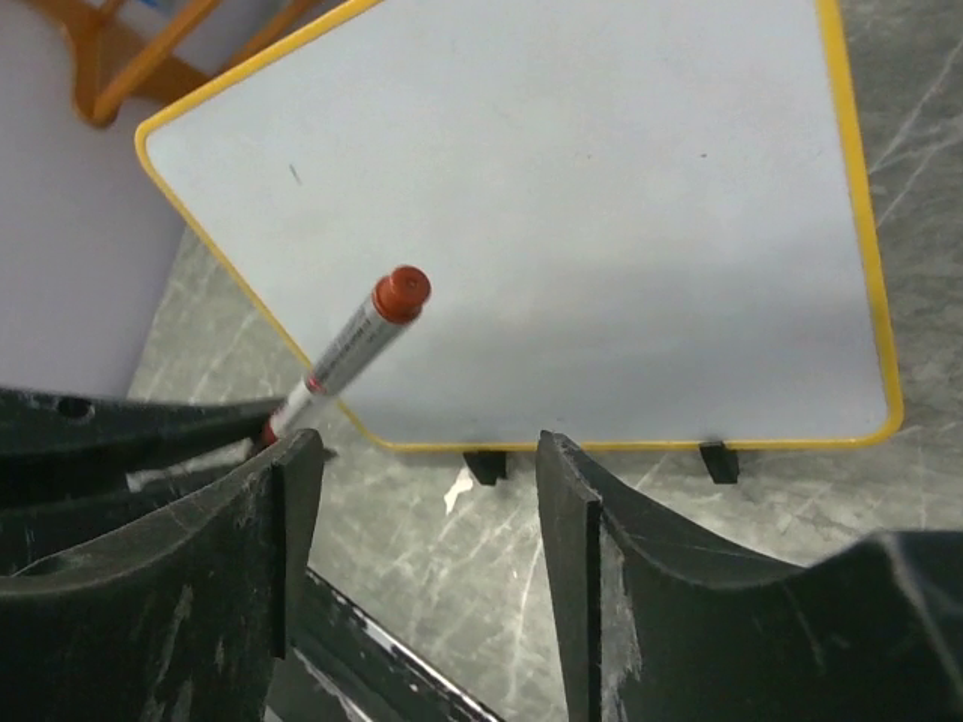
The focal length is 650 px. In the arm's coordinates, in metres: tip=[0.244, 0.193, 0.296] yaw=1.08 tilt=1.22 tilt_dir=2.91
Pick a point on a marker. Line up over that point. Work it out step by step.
Marker: pixel (391, 307)
Where the gripper would land: (735, 499)
Gap right in the picture ~ 0.011 m (measured in the arm's xy plane; from this camera angle, the point appears left of the landing spot)
Gap up in the picture ~ 0.023 m
Picture right, in the arm's axes = (cos(yaw), sin(yaw)) = (cos(1.08), sin(1.08)) = (0.471, 0.882)
Picture up, in the arm's axes = (-sin(yaw), cos(yaw)) = (-0.882, 0.471)
Move = gap right * picture right + gap up * picture up = 0.011 * (0.471, 0.882) + 0.023 * (-0.882, 0.471) = (-0.015, 0.021) m
Target = tip + move = (0.244, 0.193) + (-0.015, 0.021) = (0.229, 0.214) m
Distance to move = sqrt((-0.015)**2 + 0.021**2) = 0.026 m
Lined up before the move (within 0.02 m)? 0.026 >= 0.02, so no
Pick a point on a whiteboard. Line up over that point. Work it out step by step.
Whiteboard: pixel (586, 154)
Where the gripper would land: (735, 499)
Gap right in the picture ~ -0.002 m
Gap up in the picture ~ 0.131 m
Picture right, in the arm's axes = (cos(yaw), sin(yaw)) = (cos(1.08), sin(1.08)) = (0.471, 0.882)
Picture up, in the arm's axes = (-sin(yaw), cos(yaw)) = (-0.882, 0.471)
Move = gap right * picture right + gap up * picture up = -0.002 * (0.471, 0.882) + 0.131 * (-0.882, 0.471) = (-0.116, 0.060) m
Target = tip + move = (0.244, 0.193) + (-0.116, 0.060) = (0.128, 0.253) m
Distance to move = sqrt((-0.116)**2 + 0.060**2) = 0.131 m
Lined up before the move (within 0.02 m)? 0.131 >= 0.02, so no
